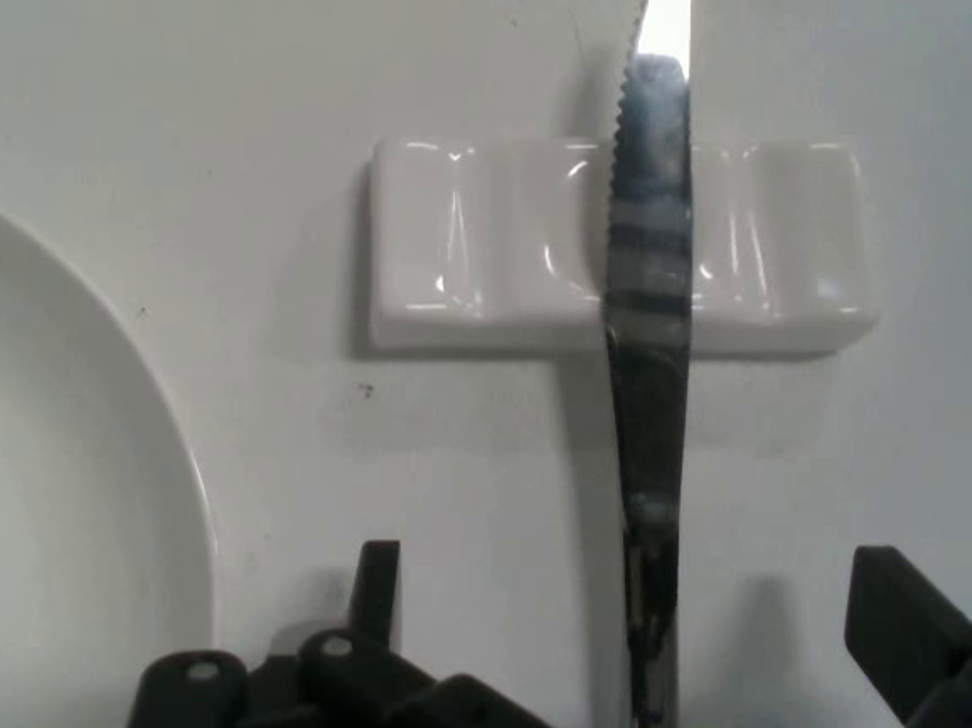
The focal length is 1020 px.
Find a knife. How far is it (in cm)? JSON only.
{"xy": [647, 256], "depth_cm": 20.2}
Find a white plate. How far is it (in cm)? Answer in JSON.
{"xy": [53, 560], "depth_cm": 20.8}
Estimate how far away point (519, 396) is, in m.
0.222
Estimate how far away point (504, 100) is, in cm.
23.1
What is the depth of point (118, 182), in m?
0.225
